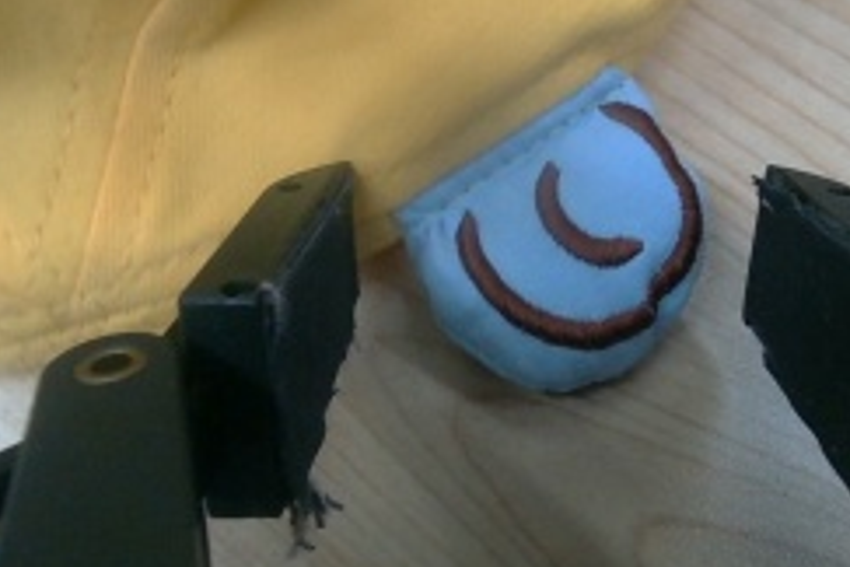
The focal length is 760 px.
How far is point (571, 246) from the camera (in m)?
0.11
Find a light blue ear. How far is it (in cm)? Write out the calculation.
Pixel: (554, 232)
Edge pixels: (450, 330), (686, 174)
Size in the image = sqrt((686 - 450)^2 + (330 - 174)^2) = 283 px
True size ≈ 4.2 cm
Distance from the camera = focal length * true size / size in the image = 760 * 4.2 / 283 = 11.3 cm
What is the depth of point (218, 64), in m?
0.12
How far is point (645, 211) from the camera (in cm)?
11.1
